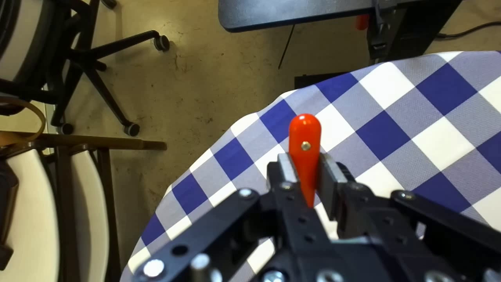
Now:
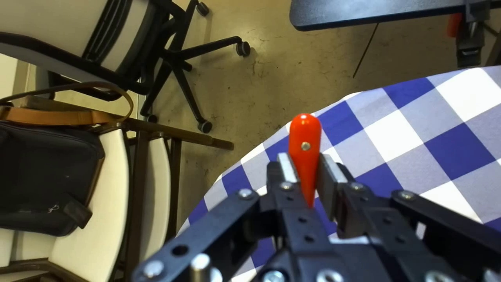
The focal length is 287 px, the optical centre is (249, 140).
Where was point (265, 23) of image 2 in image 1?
[181, 15]
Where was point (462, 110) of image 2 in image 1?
[381, 100]
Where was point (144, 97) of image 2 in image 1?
[53, 106]
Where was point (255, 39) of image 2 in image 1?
[173, 32]
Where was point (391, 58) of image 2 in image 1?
[306, 45]
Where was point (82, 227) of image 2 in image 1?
[2, 268]
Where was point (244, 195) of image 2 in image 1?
on the gripper
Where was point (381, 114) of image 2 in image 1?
[317, 109]
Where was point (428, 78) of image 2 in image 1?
[351, 73]
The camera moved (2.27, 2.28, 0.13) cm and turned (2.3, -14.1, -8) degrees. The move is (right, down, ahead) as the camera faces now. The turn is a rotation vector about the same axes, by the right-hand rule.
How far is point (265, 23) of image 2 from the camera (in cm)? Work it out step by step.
Match in image 1: (181, 15)
Lens distortion: small
Without the rotation = (181, 15) rotated by (-2.3, 14.1, 8) degrees = (270, 28)
Shift in x = 270 − 265 = 5 px, too small to triangulate
Estimated depth ≈ 139.3 cm
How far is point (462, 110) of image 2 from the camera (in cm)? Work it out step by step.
Match in image 1: (381, 100)
Lens distortion: small
Without the rotation = (381, 100) rotated by (-2.3, 14.1, 8) degrees = (483, 133)
Shift in y = 133 − 110 = 23 px
Pixels from centre = 133 − 140 = -7 px
Depth = (focal length × move down − pixels from centre × move ahead) / shift = (287 × 2.28 − (-7) × 0.13) / 23 = (654.36 − (-0.91)) / 23 = 655.27 / 23 = 28.5 cm
